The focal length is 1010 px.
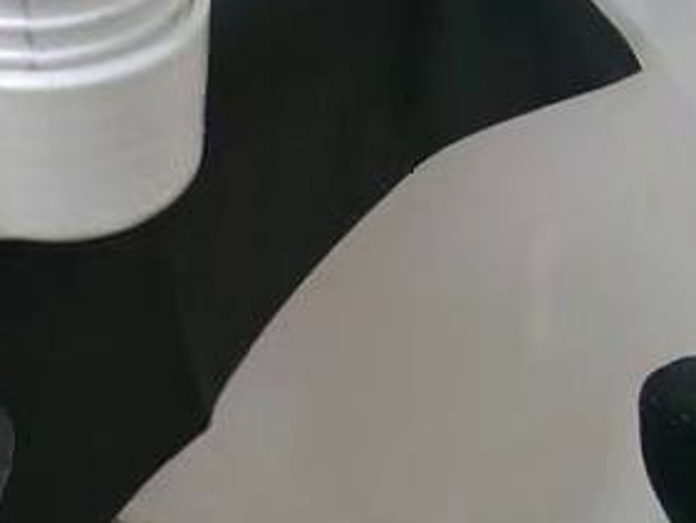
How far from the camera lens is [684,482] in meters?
0.094

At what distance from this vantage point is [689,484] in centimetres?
9.4

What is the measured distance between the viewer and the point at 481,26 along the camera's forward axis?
434mm

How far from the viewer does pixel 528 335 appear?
22.33 inches

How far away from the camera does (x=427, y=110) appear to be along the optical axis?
45.1 centimetres

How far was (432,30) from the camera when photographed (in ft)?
1.410
